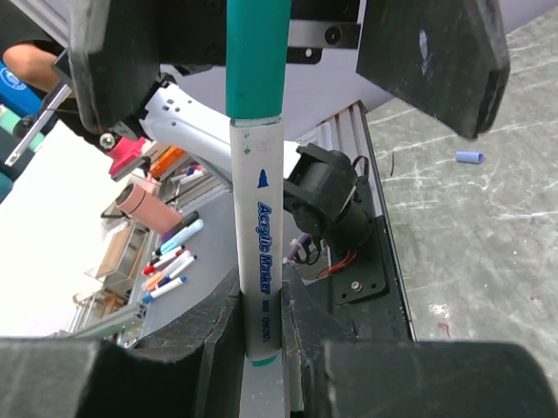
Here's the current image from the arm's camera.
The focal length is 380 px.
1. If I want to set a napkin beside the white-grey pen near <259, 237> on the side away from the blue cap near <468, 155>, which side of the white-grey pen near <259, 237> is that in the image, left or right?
Left
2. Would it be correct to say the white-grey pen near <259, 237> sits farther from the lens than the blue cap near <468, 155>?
No
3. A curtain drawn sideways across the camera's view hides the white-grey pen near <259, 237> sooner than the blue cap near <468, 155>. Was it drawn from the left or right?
Left
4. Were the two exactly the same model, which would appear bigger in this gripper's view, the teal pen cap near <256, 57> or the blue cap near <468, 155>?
The teal pen cap
